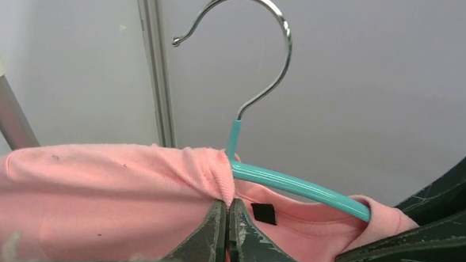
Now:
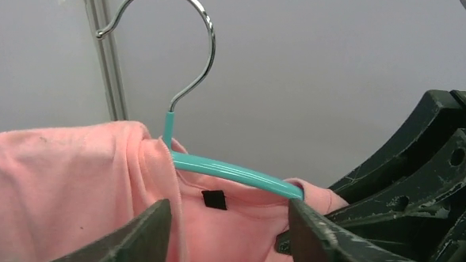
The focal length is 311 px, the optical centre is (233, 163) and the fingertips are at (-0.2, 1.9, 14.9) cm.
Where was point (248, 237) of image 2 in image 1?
[301, 255]
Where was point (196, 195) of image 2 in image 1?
[246, 206]
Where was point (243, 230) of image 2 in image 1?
[295, 247]
